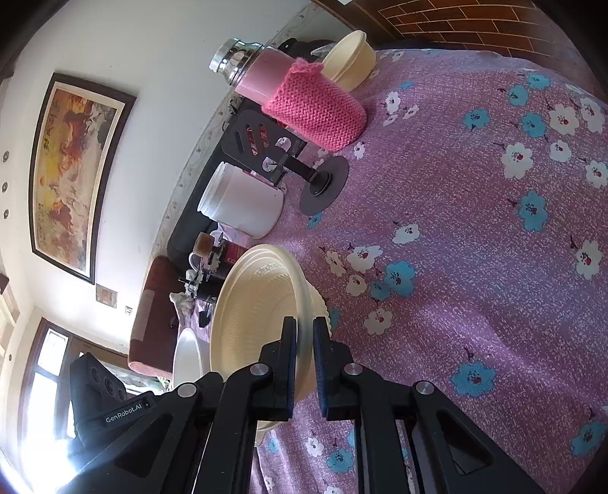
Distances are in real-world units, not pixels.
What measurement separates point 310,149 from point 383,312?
0.276 m

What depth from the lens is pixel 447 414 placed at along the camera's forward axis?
1.96 inches

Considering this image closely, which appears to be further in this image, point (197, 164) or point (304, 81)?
point (197, 164)

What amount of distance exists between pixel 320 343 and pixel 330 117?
22.4 cm

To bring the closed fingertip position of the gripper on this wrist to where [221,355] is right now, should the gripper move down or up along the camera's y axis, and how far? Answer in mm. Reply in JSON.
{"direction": "down", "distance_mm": 56}

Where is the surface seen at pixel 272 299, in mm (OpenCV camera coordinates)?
(-26, 34, 212)

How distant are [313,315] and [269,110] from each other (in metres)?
0.215

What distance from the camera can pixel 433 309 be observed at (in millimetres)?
117

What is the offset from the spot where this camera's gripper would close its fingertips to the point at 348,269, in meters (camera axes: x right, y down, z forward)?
(0.037, -0.031, 0.050)

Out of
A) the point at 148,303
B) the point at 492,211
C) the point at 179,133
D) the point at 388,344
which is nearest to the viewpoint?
the point at 492,211

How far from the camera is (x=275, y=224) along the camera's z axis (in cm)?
33.2

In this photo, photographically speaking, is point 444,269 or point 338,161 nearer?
point 444,269

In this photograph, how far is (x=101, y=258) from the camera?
5.384 ft

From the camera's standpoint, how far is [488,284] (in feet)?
0.305

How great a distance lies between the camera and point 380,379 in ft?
0.235

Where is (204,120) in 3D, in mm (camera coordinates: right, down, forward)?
(-634, -938, 1238)

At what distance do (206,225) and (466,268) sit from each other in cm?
156.3

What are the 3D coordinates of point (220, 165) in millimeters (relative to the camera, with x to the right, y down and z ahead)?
(-115, -140, 304)

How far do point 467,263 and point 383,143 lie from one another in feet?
0.475

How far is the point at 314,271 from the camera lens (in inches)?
8.65

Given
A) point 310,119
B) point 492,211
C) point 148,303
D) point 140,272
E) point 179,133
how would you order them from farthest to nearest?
point 140,272 > point 148,303 > point 179,133 > point 310,119 > point 492,211

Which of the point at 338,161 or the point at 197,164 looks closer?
the point at 338,161

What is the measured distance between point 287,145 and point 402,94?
0.141m

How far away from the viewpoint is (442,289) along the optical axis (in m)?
0.116

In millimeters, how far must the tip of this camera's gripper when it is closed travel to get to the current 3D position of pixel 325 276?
82

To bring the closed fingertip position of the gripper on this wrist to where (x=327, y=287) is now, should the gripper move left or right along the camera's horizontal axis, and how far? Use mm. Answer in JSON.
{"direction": "right", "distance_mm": 22}

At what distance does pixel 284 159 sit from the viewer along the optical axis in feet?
0.761
